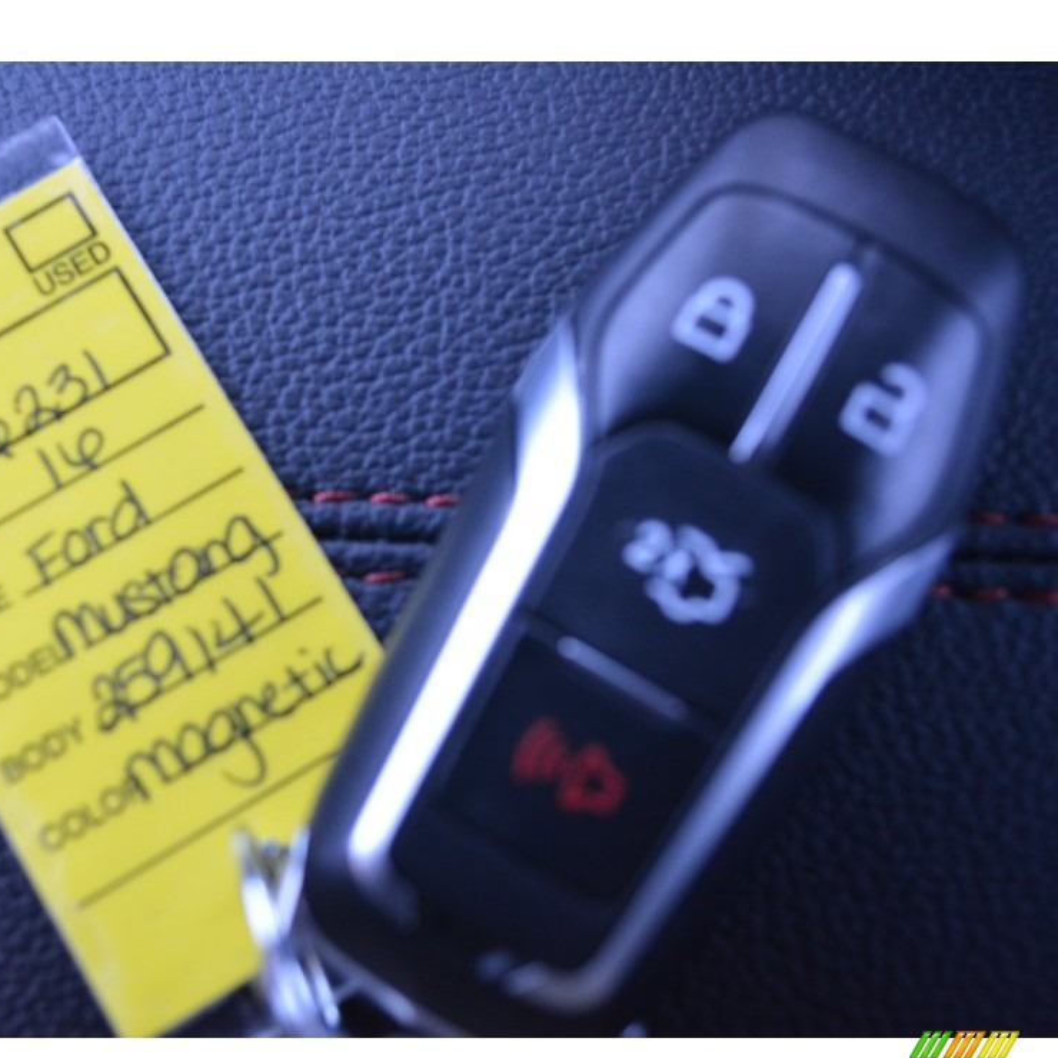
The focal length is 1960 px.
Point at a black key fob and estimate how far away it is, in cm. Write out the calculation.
Position in the image: (664, 586)
Endpoints: (399, 1018), (912, 176)
Size in pixels = √((912 − 399)² + (1018 − 176)²) = 986 px
Actual size ≈ 8.1 cm
Depth = focal length × actual size ÷ size in pixels = 1960 × 8.1 ÷ 986 = 16.1 cm
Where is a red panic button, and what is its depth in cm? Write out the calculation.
Position in the image: (568, 768)
Endpoints: (465, 715), (671, 819)
Size in pixels = √((671 − 465)² + (819 − 715)²) = 231 px
Actual size ≈ 1.9 cm
Depth = focal length × actual size ÷ size in pixels = 1960 × 1.9 ÷ 231 = 16.1 cm
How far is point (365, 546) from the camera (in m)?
0.189
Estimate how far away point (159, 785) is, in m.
0.183
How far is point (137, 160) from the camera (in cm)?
19.9
